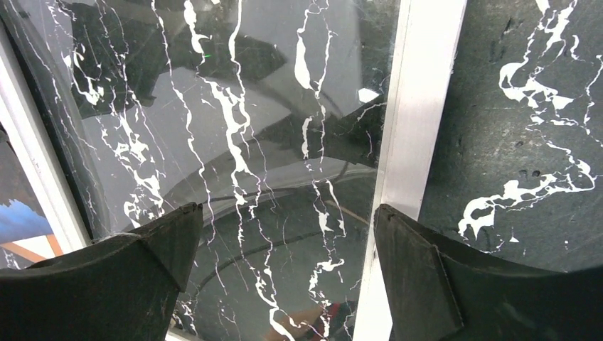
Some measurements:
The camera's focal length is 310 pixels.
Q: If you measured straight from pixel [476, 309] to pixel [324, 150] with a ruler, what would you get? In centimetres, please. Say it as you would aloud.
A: thirteen centimetres
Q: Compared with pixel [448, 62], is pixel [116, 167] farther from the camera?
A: yep
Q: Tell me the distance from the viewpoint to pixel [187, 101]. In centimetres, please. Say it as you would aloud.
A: twenty-one centimetres
